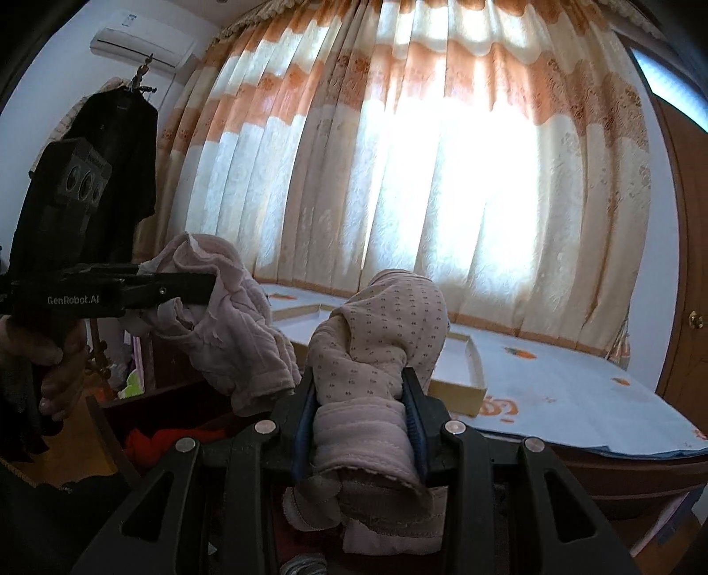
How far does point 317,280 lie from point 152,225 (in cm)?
116.6

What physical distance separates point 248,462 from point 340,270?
738 mm

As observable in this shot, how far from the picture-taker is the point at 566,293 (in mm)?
495

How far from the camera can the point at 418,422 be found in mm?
77

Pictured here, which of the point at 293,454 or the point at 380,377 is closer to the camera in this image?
the point at 293,454

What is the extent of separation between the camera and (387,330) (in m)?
0.106

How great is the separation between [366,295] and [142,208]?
126.5 cm

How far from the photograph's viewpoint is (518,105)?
522 mm

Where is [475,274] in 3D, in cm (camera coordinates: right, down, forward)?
(28.7, -7.1, 61.2)

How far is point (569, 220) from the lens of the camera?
18.63 inches

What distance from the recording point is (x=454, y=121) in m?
0.604

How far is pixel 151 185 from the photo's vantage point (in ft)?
2.793

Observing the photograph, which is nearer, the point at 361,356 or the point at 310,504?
the point at 310,504

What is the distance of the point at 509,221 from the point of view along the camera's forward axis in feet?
1.865

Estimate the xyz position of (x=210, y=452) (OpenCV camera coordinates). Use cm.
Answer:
(-4.3, 4.3, 6.3)

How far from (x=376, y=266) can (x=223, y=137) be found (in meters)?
0.965
